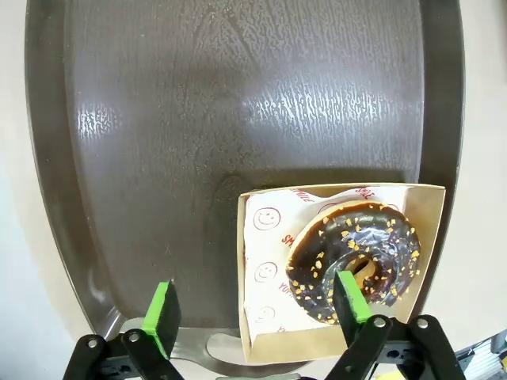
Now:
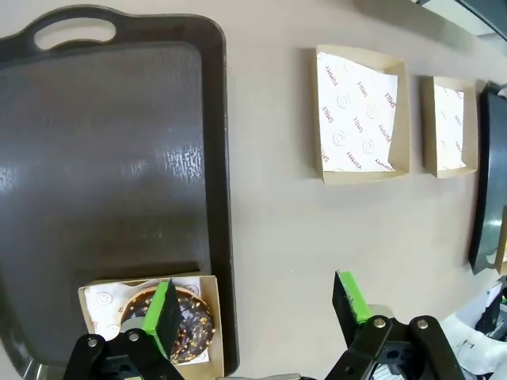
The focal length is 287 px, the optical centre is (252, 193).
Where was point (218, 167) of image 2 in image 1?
[445, 41]
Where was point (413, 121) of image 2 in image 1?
out of view
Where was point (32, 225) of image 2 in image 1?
[154, 98]
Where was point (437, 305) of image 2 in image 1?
out of view
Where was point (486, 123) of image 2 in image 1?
out of view
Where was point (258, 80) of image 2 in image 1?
out of view
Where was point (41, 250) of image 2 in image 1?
[165, 139]
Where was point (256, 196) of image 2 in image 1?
[471, 95]
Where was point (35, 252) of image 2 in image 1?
[153, 142]
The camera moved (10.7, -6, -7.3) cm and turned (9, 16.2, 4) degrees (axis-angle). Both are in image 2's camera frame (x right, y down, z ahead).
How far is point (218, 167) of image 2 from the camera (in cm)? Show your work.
Match in image 1: (445, 41)
Lens distortion: too large to triangulate
Estimated depth ≈ 25.9 cm
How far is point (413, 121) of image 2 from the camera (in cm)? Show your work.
Match in image 1: out of view, so can't triangulate
Estimated depth ≈ 34.7 cm
